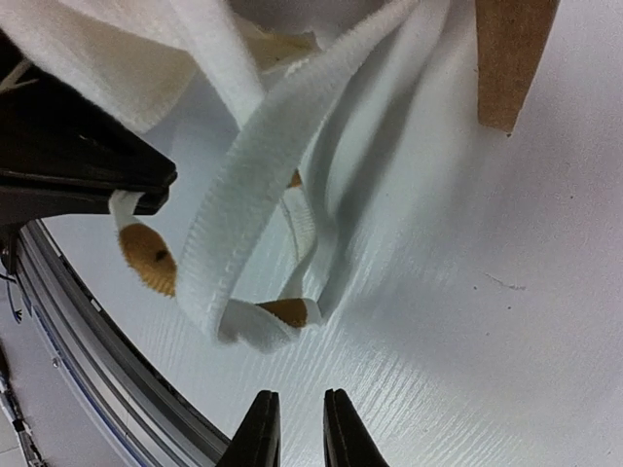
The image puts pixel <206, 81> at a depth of 6.4 inches.
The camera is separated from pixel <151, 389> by 7.8 inches.
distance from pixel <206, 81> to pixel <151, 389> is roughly 7.9 inches
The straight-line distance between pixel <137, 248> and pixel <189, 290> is 0.9 inches.
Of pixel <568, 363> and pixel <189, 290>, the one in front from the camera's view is pixel <189, 290>.
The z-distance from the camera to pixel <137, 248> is 3.0 inches.
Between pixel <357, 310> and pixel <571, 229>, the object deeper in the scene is pixel <357, 310>.
